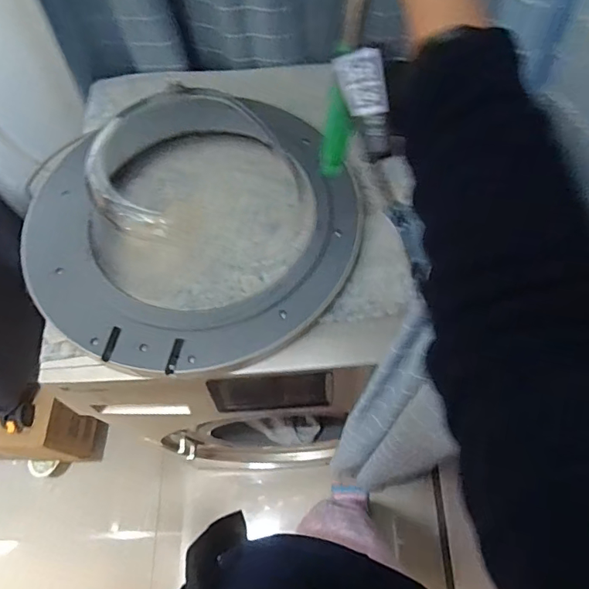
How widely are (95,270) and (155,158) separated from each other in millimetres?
200

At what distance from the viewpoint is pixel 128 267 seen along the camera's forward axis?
640 mm

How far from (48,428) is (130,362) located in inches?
26.37

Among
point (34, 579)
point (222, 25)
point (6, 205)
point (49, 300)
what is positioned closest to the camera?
point (49, 300)

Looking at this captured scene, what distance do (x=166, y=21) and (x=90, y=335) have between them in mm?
539

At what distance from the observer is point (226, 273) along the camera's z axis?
652 millimetres

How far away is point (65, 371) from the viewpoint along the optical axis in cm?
60.5

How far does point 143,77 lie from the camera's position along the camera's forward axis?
2.664 feet

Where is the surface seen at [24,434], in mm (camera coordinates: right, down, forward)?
(-600, 311, 1045)

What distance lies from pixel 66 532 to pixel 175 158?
1194 millimetres

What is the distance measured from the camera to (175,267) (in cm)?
65.2

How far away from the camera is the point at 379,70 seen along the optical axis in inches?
11.47

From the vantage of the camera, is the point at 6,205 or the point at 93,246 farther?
the point at 6,205

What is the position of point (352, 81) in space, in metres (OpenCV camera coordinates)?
(0.036, -0.133, 0.294)

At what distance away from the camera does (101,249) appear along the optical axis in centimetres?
63.6

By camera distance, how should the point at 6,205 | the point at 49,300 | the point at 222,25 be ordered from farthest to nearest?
the point at 6,205 → the point at 222,25 → the point at 49,300

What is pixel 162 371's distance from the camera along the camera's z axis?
22.17 inches

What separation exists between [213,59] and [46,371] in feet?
1.995

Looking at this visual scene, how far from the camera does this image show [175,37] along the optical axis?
2.642 feet

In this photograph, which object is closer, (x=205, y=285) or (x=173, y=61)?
(x=205, y=285)

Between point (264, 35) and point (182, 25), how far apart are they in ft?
0.458

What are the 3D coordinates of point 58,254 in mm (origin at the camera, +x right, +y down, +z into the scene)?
(-315, -53, 628)

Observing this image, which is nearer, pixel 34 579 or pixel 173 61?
pixel 173 61
